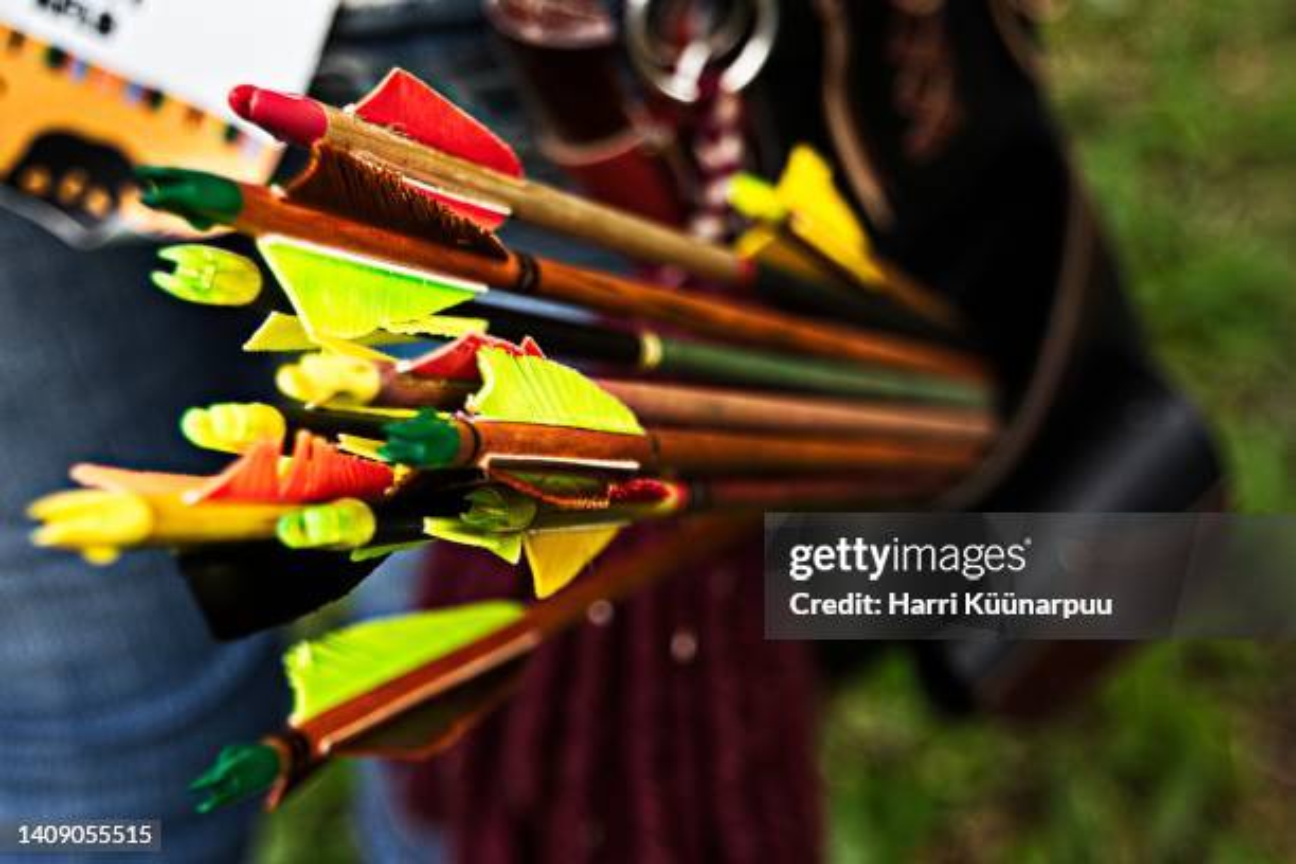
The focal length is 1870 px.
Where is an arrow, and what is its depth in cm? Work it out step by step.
Position in the image: (532, 276)
Edge pixels: (145, 187), (983, 378)
Span in pixels = √((983 - 145)² + (378 - 187)²) = 859 px
Real span ≈ 21.9 cm
Depth = focal length · real span / span in pixels = 1870 · 21.9 / 859 = 47.7 cm
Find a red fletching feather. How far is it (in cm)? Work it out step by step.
Position in the image: (299, 475)
Edge pixels: (187, 496), (390, 471)
Span in pixels = √((390 - 187)² + (496 - 471)²) = 205 px
Real span ≈ 4.6 cm
Depth = focal length · real span / span in pixels = 1870 · 4.6 / 205 = 42.0 cm
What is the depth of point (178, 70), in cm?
49.0
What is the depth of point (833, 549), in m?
0.649
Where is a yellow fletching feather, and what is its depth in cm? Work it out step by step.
Position in the image: (545, 394)
Edge pixels: (481, 378), (642, 428)
Span in pixels = √((642 - 481)² + (428 - 378)²) = 169 px
Real span ≈ 4.0 cm
Depth = focal length · real span / span in pixels = 1870 · 4.0 / 169 = 44.3 cm
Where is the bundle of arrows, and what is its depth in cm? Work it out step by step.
Position in the image: (505, 409)
Edge pixels: (30, 511), (954, 316)
Span in pixels = √((954 - 30)² + (511 - 316)²) = 944 px
Real span ≈ 23.2 cm
Depth = focal length · real span / span in pixels = 1870 · 23.2 / 944 = 46.0 cm
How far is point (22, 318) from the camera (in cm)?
62.4
